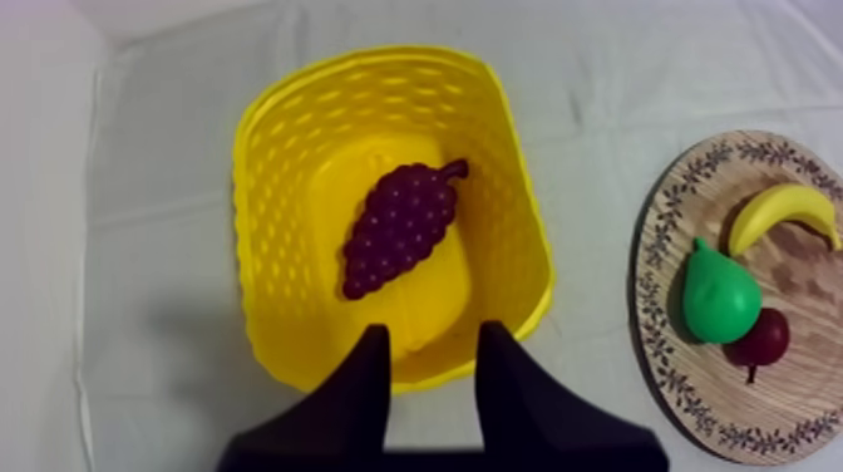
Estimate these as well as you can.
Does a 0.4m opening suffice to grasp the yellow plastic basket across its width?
yep
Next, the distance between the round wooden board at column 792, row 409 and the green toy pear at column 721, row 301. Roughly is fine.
about 0.16m
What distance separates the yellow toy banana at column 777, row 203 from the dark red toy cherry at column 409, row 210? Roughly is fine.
about 0.33m
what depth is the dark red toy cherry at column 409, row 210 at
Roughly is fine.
about 0.36m
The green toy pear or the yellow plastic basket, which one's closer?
the green toy pear
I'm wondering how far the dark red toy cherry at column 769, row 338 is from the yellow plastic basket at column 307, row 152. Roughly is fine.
about 0.42m
